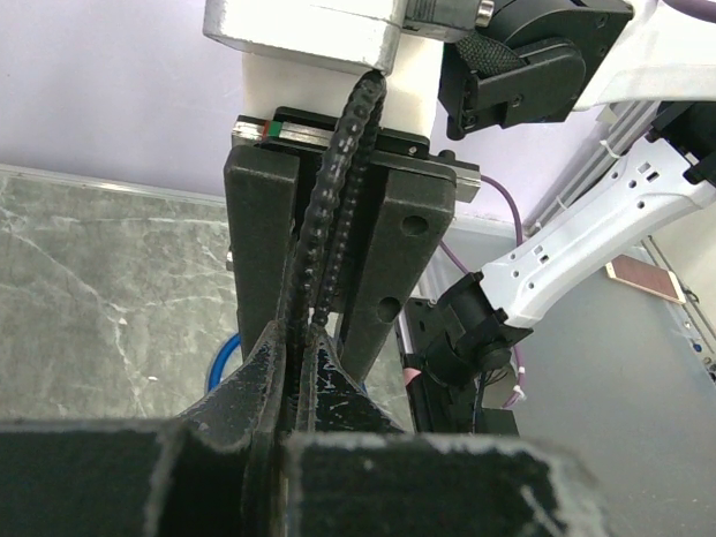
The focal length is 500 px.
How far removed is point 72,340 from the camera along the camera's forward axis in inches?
18.92

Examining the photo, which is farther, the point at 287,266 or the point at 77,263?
the point at 77,263

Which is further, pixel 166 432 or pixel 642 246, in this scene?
pixel 642 246

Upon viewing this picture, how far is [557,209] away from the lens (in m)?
0.808

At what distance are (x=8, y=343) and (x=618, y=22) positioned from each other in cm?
54.0

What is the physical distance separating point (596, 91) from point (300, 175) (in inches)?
7.69

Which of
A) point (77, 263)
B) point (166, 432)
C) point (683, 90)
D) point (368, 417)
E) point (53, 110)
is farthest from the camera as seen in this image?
point (53, 110)

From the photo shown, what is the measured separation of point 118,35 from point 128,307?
0.985ft

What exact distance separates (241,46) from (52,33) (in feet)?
1.808

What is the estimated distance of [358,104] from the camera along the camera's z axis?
120mm

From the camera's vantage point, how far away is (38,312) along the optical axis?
1.597 feet

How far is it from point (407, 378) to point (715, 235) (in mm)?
1344

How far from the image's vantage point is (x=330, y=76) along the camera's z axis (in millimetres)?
144

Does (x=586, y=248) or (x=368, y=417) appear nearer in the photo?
(x=368, y=417)

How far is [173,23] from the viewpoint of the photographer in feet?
1.741

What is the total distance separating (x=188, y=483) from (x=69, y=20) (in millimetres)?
627

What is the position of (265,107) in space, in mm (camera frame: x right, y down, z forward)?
(-29, -50, 152)

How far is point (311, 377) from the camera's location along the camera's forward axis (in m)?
0.099

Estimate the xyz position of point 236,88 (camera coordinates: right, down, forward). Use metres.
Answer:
(-0.148, -0.220, 0.599)

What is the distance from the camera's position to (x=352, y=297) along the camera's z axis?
170 millimetres

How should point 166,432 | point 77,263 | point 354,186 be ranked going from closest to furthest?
point 166,432
point 354,186
point 77,263

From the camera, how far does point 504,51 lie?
216 millimetres

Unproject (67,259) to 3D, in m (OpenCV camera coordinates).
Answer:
(-0.327, -0.010, 0.536)
